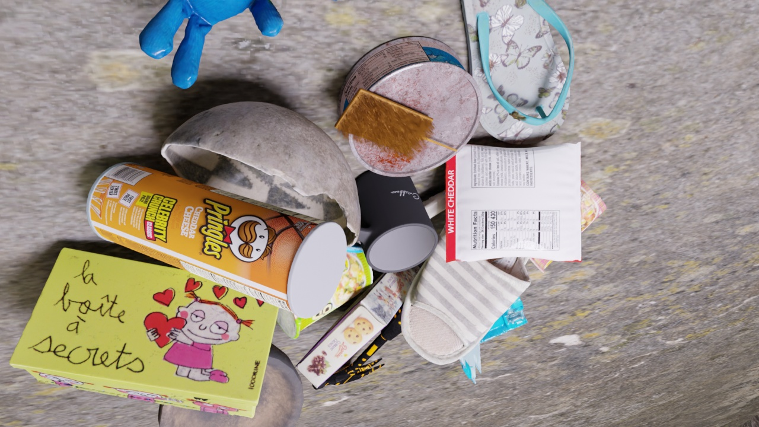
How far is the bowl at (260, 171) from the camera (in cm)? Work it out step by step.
Endpoints: (165, 140), (360, 219)
Real size ≈ 18.4 cm
Apparent size = √((360 - 165)² + (219 - 140)²) = 210 px
Focal length ≈ 540 px
Distance from the camera = focal length · real size / apparent size = 540 · 18.4 / 210 = 47.3 cm
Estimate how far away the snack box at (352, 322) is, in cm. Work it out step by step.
Endpoints: (415, 268), (306, 379)
Real size ≈ 19.6 cm
Apparent size = √((415 - 306)² + (379 - 268)²) = 156 px
Distance from the camera = focal length · real size / apparent size = 540 · 19.6 / 156 = 67.8 cm
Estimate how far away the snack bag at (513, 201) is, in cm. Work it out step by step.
Endpoints: (445, 201), (580, 201)
Real size ≈ 14.4 cm
Apparent size = 580 - 445 = 135 px
Distance from the camera = focal length · real size / apparent size = 540 · 14.4 / 135 = 57.6 cm
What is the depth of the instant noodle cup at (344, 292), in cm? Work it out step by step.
Endpoints: (285, 333), (366, 259)
Real size ≈ 12.6 cm
Apparent size = √((366 - 285)² + (333 - 259)²) = 110 px
Distance from the camera = focal length · real size / apparent size = 540 · 12.6 / 110 = 61.9 cm
